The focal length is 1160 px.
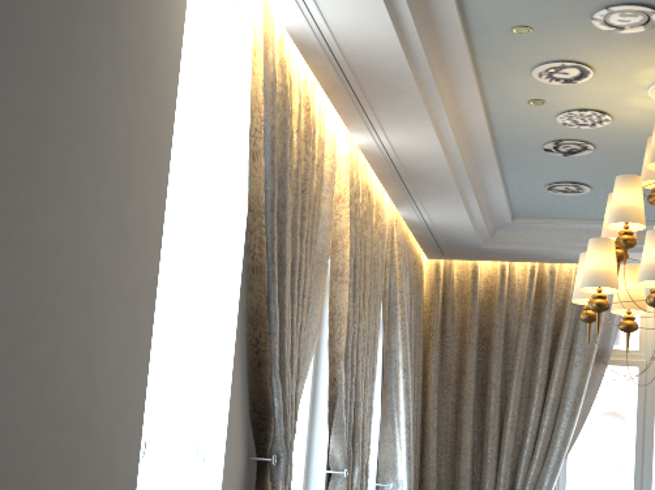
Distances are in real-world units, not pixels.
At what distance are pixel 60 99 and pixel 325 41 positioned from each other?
2939 mm

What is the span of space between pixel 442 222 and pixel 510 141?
78.8 inches

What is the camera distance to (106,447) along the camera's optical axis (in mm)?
5259

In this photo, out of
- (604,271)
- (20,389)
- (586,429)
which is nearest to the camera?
(20,389)

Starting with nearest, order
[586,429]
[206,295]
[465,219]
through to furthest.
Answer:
1. [206,295]
2. [465,219]
3. [586,429]

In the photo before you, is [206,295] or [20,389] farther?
[206,295]

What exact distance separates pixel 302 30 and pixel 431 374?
6688 mm

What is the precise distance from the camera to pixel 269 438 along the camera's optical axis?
24.4ft

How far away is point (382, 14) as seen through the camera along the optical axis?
22.7 feet

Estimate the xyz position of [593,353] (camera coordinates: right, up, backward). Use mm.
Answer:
(2942, -1211, -12839)

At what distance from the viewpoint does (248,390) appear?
743cm

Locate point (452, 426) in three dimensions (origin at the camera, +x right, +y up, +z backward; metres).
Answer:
(1.43, -2.10, -13.24)

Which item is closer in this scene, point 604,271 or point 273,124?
point 273,124

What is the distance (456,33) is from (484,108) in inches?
62.6

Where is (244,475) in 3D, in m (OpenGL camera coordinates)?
(-0.54, -1.49, -7.39)

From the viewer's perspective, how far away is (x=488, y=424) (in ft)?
42.3

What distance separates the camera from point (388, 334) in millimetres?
11839

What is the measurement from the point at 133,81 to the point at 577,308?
28.1 ft

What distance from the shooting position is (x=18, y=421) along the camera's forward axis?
4.45m

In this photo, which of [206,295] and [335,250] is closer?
[206,295]

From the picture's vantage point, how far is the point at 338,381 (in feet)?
31.3

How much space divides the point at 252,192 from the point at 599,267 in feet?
7.94

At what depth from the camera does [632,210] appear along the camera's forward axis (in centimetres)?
792
